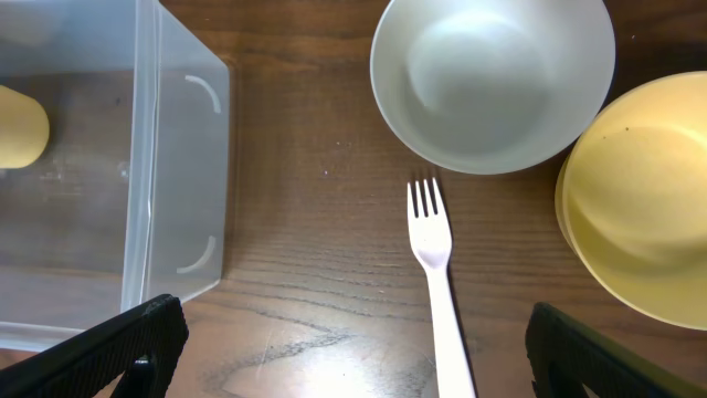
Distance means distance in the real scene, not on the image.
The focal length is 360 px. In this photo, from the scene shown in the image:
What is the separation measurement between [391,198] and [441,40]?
0.11m

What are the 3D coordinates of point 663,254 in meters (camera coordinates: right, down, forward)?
(0.181, 0.033, 0.205)

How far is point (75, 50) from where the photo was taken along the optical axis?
0.829ft

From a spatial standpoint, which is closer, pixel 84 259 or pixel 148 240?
pixel 148 240

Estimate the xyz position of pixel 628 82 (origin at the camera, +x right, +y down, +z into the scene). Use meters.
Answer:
(0.166, -0.069, 0.213)

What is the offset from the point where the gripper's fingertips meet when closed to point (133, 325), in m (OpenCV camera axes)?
(-0.047, -0.007, -0.018)

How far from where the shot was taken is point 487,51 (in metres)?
0.23

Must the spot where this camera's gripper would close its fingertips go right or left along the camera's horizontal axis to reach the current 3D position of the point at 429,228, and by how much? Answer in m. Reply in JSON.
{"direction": "right", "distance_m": 0.050}

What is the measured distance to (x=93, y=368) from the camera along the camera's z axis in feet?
0.21

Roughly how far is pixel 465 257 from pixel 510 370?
0.07 metres

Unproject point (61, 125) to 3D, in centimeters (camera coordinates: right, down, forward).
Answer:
(-23.0, -5.7, 28.3)

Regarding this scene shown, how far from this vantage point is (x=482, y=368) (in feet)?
0.73

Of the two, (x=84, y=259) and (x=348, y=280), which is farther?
(x=84, y=259)

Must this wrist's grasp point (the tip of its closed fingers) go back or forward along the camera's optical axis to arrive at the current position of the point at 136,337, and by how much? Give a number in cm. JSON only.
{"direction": "back", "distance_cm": 1.9}

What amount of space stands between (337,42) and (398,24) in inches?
2.16

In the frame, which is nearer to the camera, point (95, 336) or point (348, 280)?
point (95, 336)

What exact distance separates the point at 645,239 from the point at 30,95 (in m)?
0.45

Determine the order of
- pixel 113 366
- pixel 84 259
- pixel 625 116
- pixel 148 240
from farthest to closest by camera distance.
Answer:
pixel 84 259
pixel 625 116
pixel 148 240
pixel 113 366

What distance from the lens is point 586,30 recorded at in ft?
0.60

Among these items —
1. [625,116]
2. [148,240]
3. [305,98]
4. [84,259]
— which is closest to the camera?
[148,240]

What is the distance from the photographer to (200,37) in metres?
0.27

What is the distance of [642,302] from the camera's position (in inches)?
6.83

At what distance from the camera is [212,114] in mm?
233

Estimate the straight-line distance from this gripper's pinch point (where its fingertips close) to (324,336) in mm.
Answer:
159

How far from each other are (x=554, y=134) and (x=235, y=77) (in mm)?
211

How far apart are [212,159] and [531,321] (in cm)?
20.6

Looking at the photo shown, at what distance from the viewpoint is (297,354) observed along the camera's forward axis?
9.62 inches
